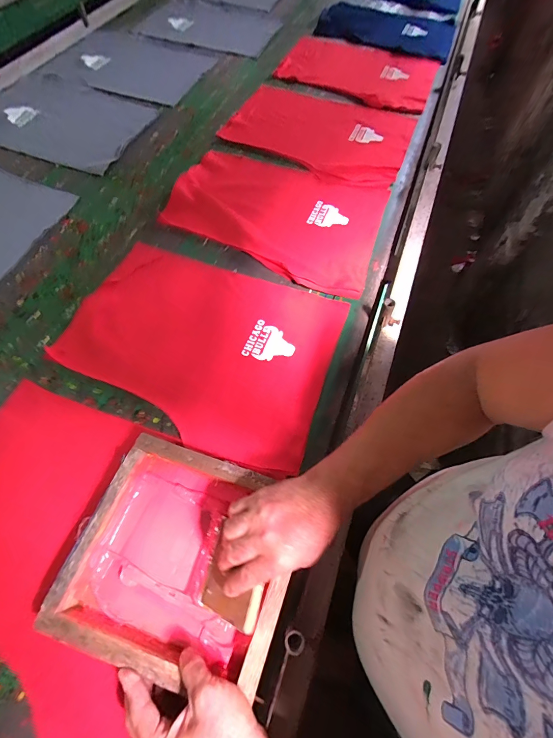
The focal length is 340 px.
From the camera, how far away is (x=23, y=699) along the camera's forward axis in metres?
0.391

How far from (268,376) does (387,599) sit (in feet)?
1.145

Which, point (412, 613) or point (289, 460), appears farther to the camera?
point (289, 460)

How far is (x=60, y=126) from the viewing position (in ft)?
3.021

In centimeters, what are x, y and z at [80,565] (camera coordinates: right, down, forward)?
(-24.0, 24.0, 41.4)

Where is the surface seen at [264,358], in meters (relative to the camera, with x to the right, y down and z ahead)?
(-0.021, -0.018, 0.598)

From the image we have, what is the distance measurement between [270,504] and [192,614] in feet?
0.624

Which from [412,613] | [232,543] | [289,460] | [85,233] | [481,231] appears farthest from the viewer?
[481,231]

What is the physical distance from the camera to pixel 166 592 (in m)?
0.438

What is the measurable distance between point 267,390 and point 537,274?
105.1 centimetres

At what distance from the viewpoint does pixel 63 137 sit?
905 mm

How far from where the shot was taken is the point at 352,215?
0.778 m

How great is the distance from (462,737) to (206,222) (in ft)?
2.670

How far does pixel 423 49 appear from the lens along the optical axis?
1170mm

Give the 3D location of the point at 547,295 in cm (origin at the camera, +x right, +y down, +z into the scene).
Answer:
(88.9, -24.2, 111.3)

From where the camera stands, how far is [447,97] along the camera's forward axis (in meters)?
1.068

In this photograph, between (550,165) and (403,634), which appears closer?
(403,634)

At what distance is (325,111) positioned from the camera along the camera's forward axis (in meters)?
0.946

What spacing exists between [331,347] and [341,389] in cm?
8.4

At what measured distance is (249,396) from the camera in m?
0.556

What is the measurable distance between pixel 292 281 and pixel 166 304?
0.803 feet

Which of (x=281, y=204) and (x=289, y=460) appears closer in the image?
(x=289, y=460)

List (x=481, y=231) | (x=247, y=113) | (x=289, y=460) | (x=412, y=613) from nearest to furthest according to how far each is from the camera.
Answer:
(x=412, y=613)
(x=289, y=460)
(x=247, y=113)
(x=481, y=231)
